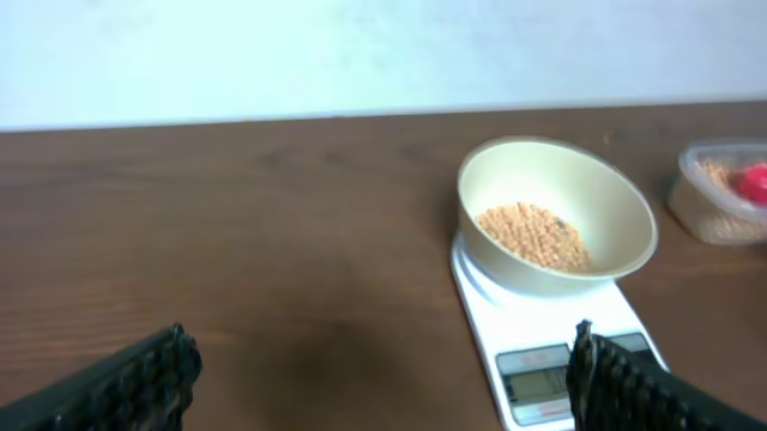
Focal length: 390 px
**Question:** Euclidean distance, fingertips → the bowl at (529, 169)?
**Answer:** 0.351 metres

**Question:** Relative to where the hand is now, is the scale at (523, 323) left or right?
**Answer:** Right

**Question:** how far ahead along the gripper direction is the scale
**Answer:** 0.193 metres

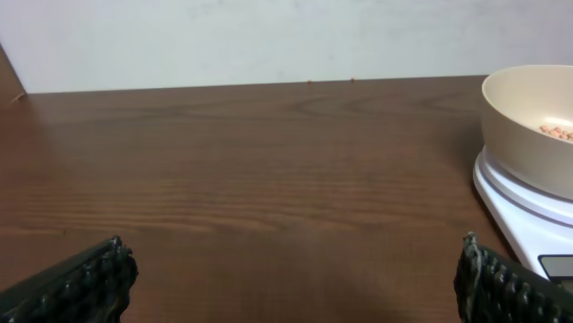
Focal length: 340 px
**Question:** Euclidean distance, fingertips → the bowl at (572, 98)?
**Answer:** 0.390 metres

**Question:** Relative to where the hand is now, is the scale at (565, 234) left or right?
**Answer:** Right

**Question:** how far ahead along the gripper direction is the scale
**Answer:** 0.138 metres

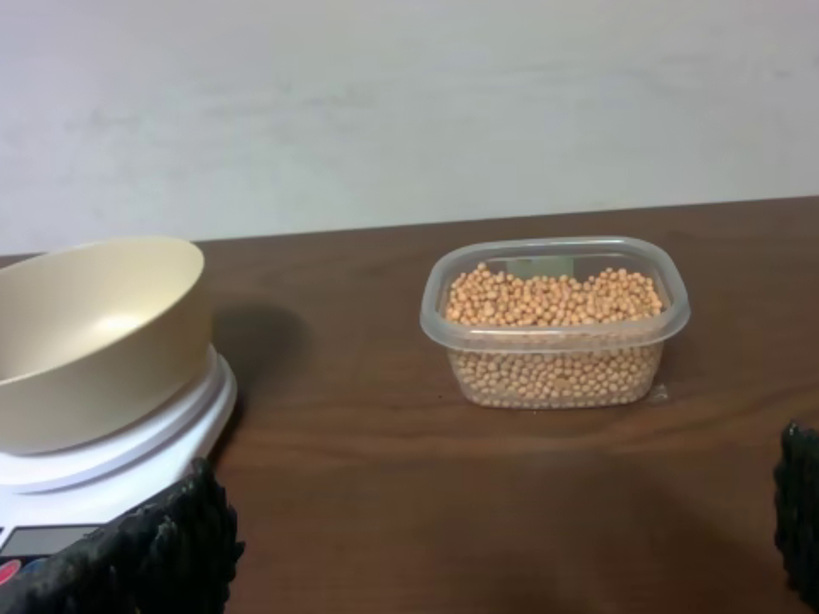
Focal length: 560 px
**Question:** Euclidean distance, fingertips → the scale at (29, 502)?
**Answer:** 0.324 metres

